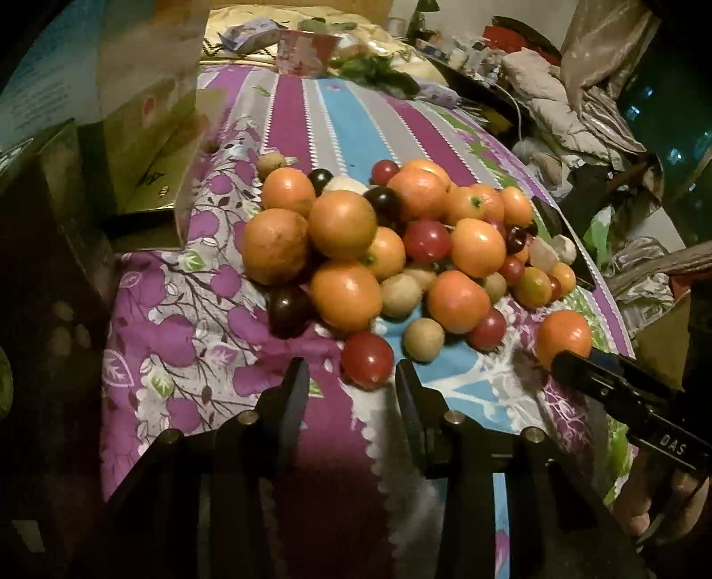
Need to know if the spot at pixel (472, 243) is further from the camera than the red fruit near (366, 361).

Yes.

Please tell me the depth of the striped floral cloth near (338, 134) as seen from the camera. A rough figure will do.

0.27m.

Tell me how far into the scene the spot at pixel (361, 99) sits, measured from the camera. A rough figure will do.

0.37m.

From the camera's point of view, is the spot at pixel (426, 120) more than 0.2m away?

Yes.

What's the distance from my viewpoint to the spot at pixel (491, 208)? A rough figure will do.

0.19m.

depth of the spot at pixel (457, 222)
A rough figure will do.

0.17m.

